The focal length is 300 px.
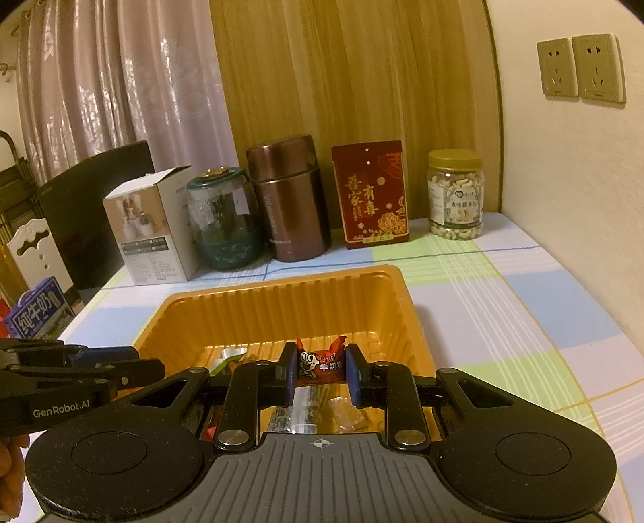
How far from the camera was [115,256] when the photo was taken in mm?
695

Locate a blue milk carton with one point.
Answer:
(38,309)

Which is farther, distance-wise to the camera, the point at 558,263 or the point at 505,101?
the point at 505,101

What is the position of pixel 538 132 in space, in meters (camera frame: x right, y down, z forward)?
(0.345, -0.231, 0.345)

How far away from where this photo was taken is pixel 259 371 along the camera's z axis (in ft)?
0.314

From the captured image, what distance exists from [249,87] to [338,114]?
163mm

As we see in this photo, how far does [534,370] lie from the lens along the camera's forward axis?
0.224m

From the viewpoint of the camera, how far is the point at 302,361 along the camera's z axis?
13.4 centimetres

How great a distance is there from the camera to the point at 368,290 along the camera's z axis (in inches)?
11.98

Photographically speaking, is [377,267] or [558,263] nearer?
[377,267]

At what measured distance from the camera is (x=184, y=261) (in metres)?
0.481

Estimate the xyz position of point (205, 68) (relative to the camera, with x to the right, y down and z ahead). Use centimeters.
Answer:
(-53.6, -96.6, 106.7)

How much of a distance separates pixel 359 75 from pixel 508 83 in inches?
10.75

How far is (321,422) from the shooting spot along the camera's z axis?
0.215 m

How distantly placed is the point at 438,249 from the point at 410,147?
0.192 m

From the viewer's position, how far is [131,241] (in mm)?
452

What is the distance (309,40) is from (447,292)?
455 mm

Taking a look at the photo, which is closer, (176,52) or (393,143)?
(393,143)
